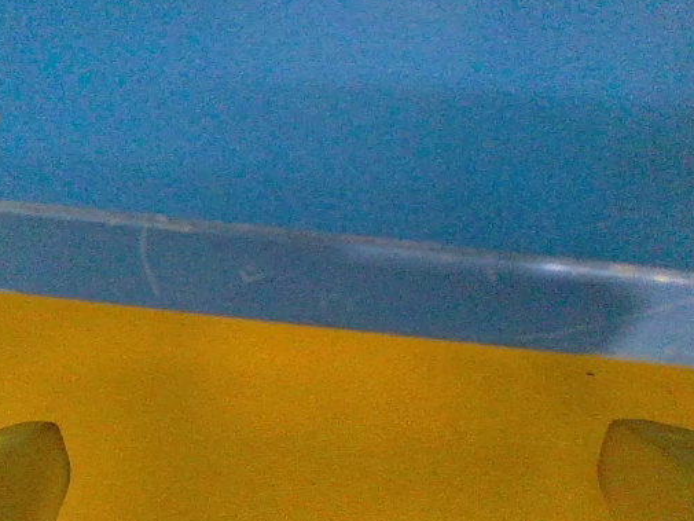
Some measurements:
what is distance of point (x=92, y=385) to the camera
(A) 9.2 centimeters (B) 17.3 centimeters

B

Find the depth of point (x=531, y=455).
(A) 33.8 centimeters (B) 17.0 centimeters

B

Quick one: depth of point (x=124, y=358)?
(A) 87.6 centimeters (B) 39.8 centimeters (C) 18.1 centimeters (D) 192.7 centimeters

C

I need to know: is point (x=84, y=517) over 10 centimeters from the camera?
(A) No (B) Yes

B

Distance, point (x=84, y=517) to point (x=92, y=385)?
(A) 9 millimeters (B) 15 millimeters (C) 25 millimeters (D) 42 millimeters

D

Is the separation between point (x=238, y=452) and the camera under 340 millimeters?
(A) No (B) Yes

B

